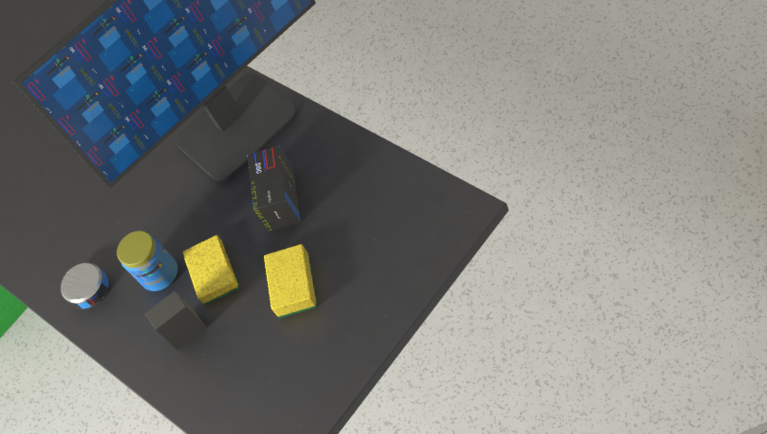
Query: Measure the straight-line distance from the sponge at (290,281) to the jar at (146,260). In feet, please. Leave out the unit.
Result: 0.9
Query: Okay, the spot at pixel (503,236) versus the jar at (146,260): which one's closer to the camera?
Result: jar at (146,260)
Query: What depth does the camera see the spot at pixel (14,99) at? In feet, please. Leave out the unit.
Result: 7.8
